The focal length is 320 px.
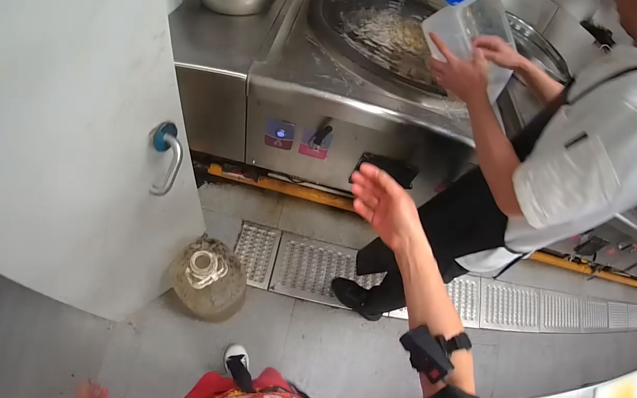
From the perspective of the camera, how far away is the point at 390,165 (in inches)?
45.13

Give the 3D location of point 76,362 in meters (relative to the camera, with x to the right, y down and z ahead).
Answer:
(-1.166, 0.848, 1.084)

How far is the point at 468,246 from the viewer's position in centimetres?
84.1

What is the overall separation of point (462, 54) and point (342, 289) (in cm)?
117.5

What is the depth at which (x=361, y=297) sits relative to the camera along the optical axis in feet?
4.73

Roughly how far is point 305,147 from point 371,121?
0.27m

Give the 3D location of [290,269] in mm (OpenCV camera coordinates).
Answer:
(-128, 335, 1475)

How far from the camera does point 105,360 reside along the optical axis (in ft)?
3.74

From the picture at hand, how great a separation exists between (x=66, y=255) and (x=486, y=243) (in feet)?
3.58

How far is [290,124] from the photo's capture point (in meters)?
1.05

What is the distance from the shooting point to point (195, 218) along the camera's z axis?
986 mm

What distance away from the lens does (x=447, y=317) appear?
1.233 feet

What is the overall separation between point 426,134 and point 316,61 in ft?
1.51

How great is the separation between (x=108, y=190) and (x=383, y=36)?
1112mm

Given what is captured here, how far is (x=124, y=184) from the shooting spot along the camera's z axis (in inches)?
22.78

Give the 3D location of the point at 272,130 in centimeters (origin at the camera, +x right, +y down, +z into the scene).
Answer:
(-16.2, -24.1, 109.8)

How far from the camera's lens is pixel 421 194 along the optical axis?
46.44 inches
